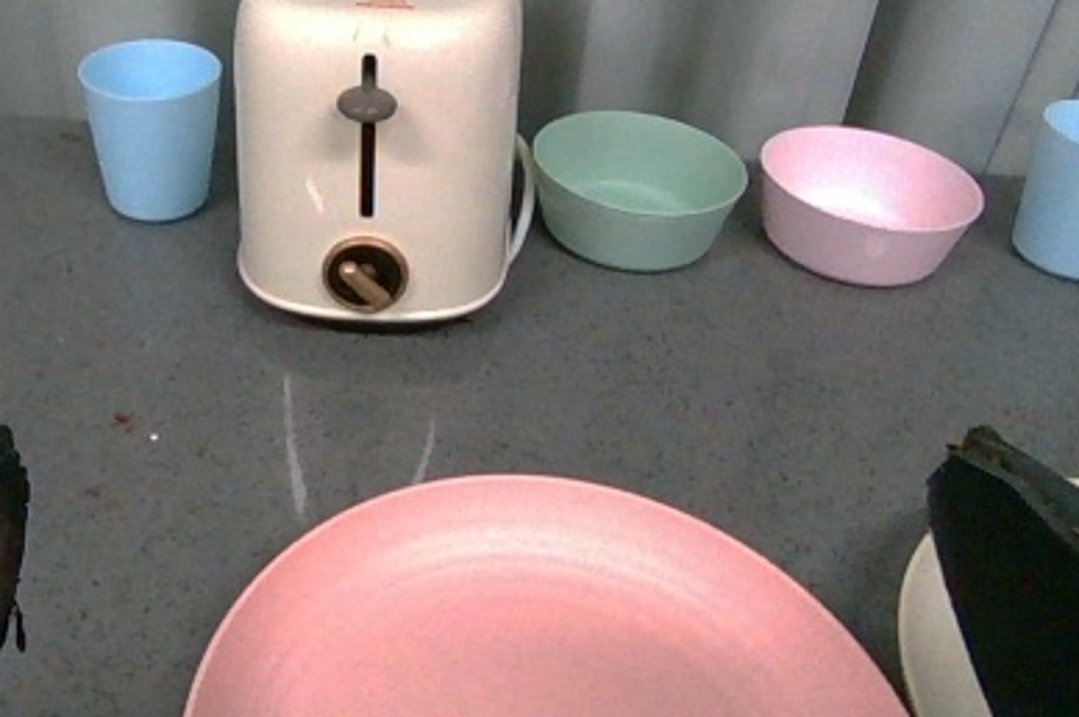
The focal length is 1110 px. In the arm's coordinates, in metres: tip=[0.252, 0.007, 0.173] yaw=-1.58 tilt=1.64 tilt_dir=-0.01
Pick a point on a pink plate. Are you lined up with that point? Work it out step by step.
Pink plate: pixel (563, 690)
Going straight down, the gripper lands: below the image
Offset right in the image ~ 0.063 m
Offset up in the image ~ 0.195 m
Image right, in the arm's axes = (cos(yaw), sin(yaw)) = (cos(-1.58), sin(-1.58)) = (-0.009, -1.000)
Image up, in the arm's axes = (-sin(yaw), cos(yaw)) = (1.000, -0.009)
Move = offset right * image right + offset up * image up = 0.063 * (-0.009, -1.000) + 0.195 * (1.000, -0.009) = (0.194, -0.065) m
New position = tip + move = (0.252, 0.007) + (0.194, -0.065) = (0.446, -0.058) m
Length of the move = sqrt(0.194**2 + (-0.065)**2) = 0.205 m
Lined up (within 0.02 m)? 0.205 >= 0.02, so no
